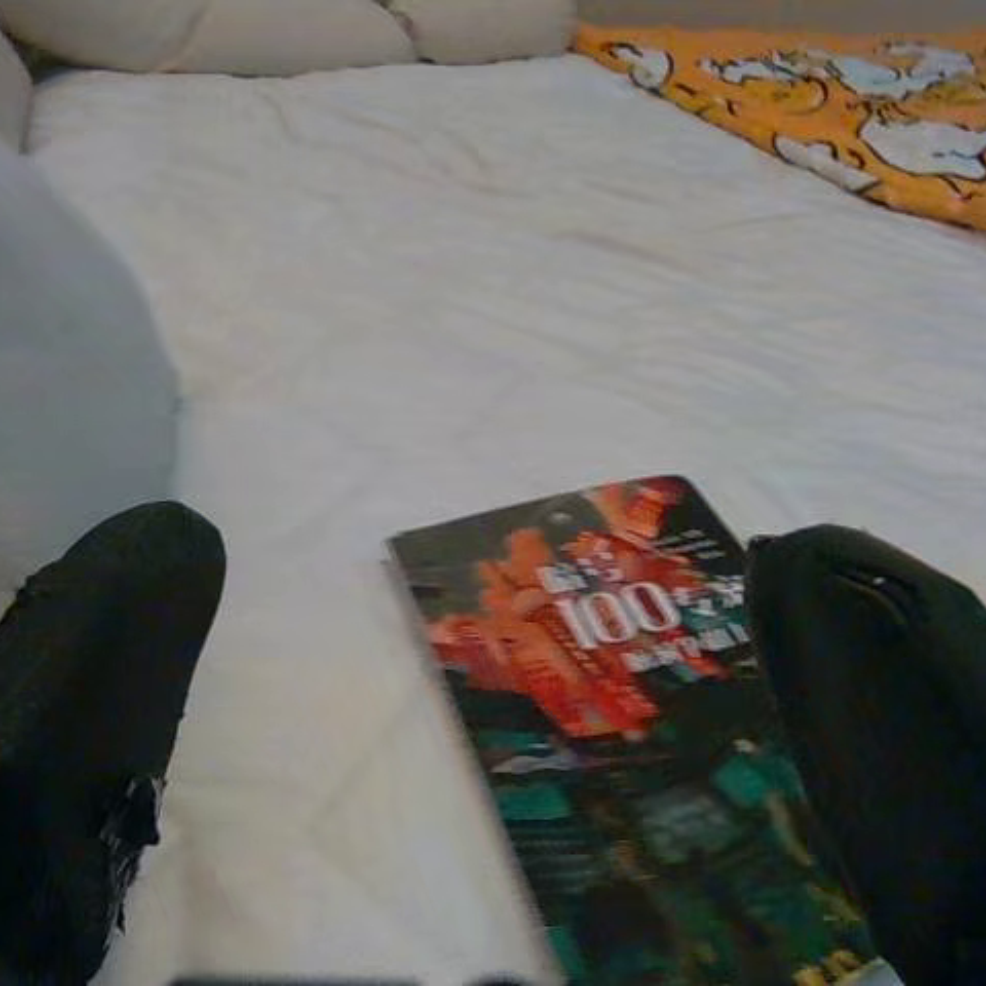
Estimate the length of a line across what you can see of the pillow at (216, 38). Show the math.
Actual span ≈ 68.6 cm
Opposite edges: (21, 38), (567, 38)
Apparent span = 567 − 21 = 546 px
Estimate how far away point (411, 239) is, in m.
0.665
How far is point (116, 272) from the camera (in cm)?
36.7
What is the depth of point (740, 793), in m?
0.288
